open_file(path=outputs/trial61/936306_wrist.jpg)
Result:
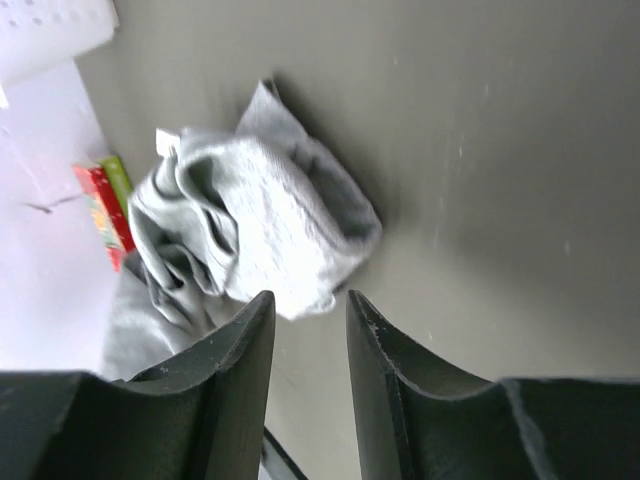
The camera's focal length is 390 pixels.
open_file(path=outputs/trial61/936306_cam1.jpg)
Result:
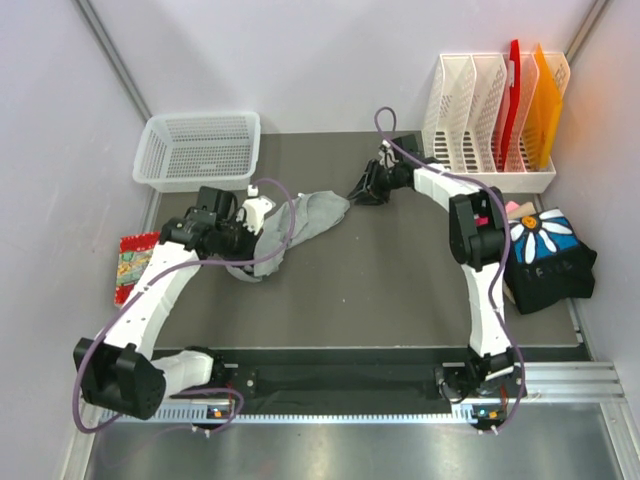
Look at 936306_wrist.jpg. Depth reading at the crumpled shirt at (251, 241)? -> 23.1 cm
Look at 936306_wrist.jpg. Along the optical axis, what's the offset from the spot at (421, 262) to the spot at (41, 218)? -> 48.4 cm
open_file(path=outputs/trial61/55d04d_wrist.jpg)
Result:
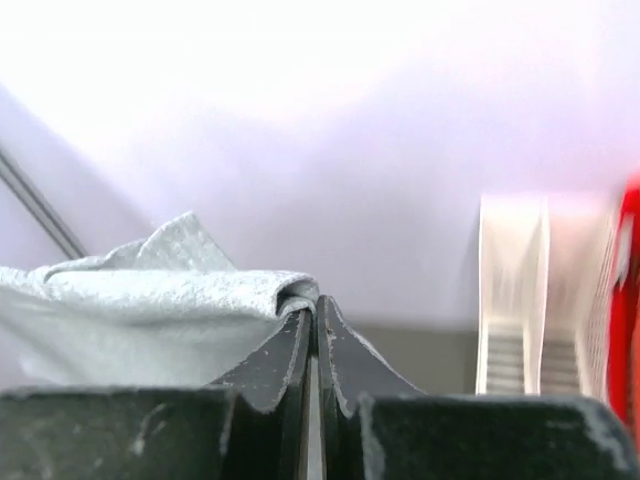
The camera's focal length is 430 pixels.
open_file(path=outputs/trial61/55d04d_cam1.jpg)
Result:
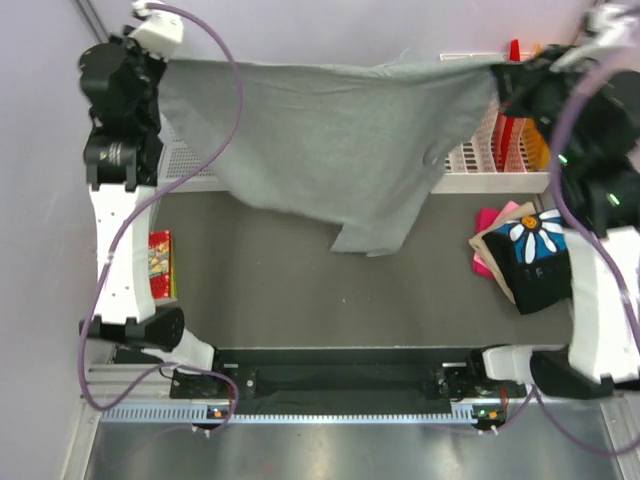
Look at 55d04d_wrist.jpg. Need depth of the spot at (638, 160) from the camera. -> 52.1 cm
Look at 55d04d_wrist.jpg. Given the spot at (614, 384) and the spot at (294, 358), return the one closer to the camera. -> the spot at (294, 358)
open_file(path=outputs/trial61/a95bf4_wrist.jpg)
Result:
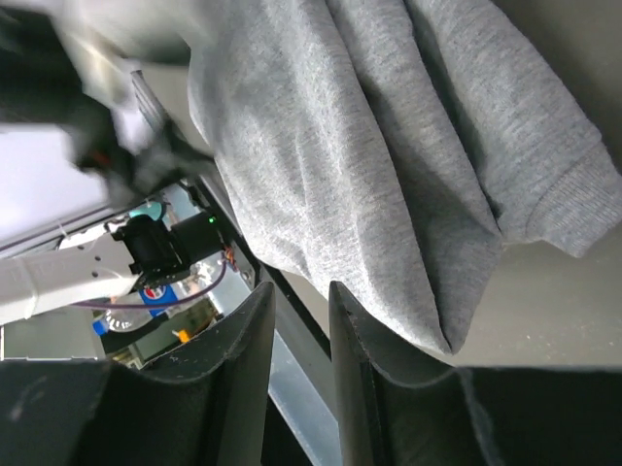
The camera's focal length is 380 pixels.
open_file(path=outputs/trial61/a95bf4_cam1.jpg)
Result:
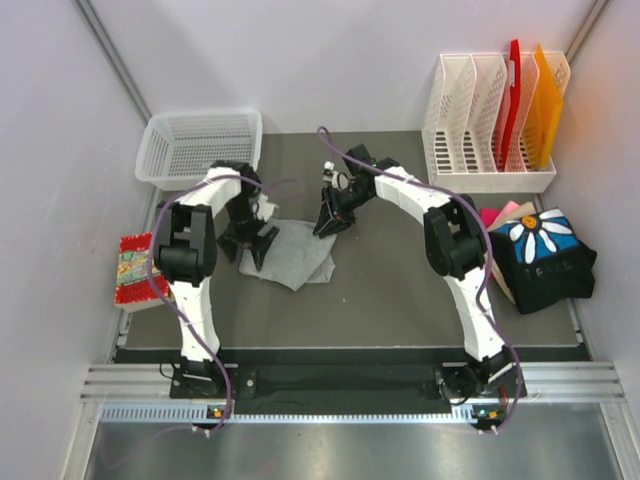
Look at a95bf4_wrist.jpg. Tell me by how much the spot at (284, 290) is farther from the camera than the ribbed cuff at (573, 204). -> 35.5 cm
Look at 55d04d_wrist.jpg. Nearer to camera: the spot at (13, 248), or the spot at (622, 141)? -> the spot at (622, 141)
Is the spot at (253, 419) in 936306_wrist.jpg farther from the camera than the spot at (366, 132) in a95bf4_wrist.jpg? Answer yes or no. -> no
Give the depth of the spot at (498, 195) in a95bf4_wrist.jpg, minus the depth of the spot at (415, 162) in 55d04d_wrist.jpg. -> -48.0 cm
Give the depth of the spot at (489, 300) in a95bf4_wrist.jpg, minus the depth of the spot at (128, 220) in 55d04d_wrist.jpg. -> -69.4 cm
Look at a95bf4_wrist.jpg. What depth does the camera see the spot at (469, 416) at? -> 3.2 cm
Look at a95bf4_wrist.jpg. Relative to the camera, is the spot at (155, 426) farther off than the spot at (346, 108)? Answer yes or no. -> no
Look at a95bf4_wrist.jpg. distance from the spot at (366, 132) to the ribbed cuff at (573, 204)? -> 7.4 cm
